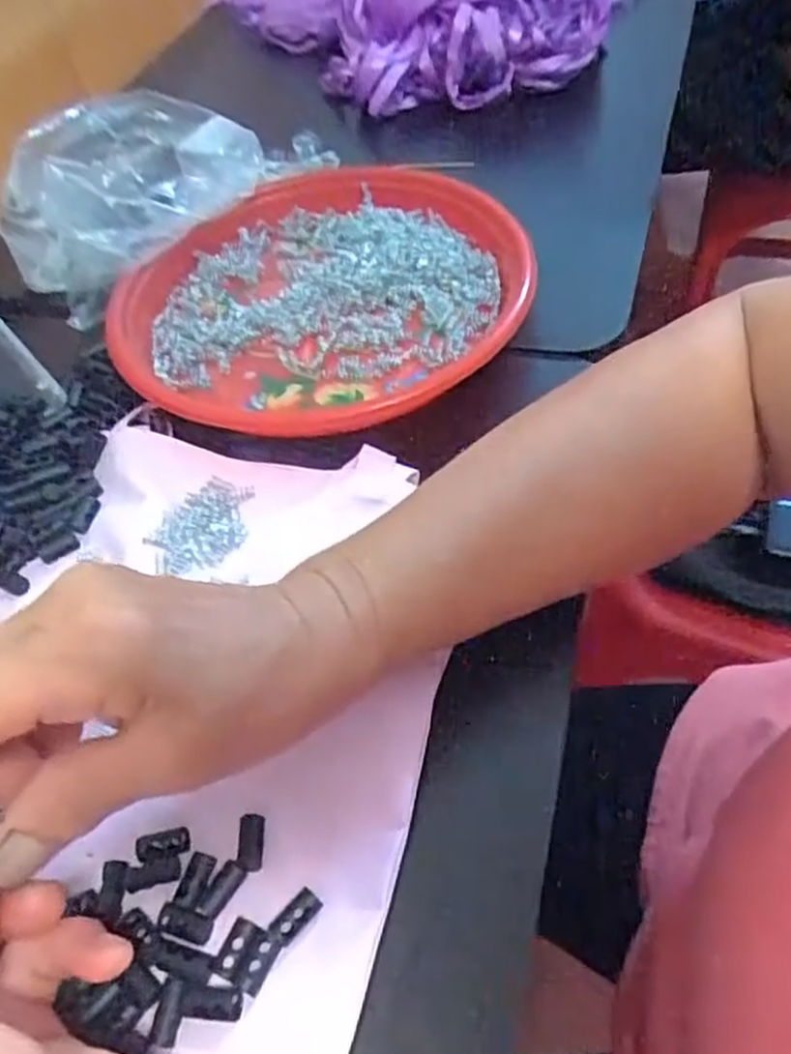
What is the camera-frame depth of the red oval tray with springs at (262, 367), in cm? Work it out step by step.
Opposite edges: (153, 405), (498, 202)
True span parallel to the image plane ≈ 23.3 cm
Span in pixels = √((498 - 153)² + (405 - 202)²) = 400 px
Focal length ≈ 760 px
Distance from the camera = focal length × true span / span in pixels = 760 × 23.3 / 400 = 44.3 cm
